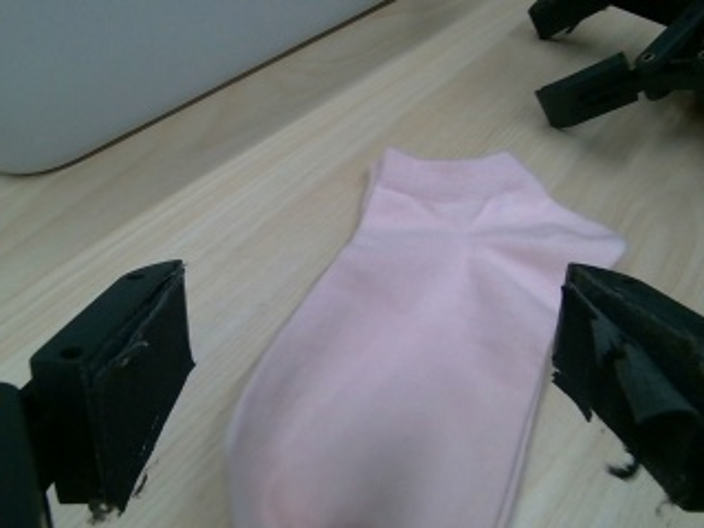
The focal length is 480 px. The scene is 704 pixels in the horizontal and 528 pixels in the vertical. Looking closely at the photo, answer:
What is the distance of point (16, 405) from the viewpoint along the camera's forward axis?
0.061 metres

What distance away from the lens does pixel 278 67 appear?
0.840ft

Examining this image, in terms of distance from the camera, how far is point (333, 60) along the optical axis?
266 millimetres

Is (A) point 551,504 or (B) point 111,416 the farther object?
(A) point 551,504

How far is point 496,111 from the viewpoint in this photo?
0.838 feet

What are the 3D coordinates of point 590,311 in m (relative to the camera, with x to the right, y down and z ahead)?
(0.042, 0.008, 0.087)

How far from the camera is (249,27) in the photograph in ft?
0.731

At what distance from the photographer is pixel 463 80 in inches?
10.62

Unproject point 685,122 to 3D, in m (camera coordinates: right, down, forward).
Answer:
(0.183, -0.078, 0.270)

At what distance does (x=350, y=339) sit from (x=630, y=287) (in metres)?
0.097

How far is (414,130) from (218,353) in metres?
0.146

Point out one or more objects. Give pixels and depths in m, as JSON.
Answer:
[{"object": "pink sock", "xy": [425, 353], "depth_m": 0.167}]

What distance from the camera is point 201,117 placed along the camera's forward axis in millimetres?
225

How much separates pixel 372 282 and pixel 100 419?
0.410 ft

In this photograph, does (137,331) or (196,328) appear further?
(196,328)

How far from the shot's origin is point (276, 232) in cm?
19.0

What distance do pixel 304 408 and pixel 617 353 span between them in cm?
9.7

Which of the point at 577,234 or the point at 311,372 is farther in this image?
the point at 577,234
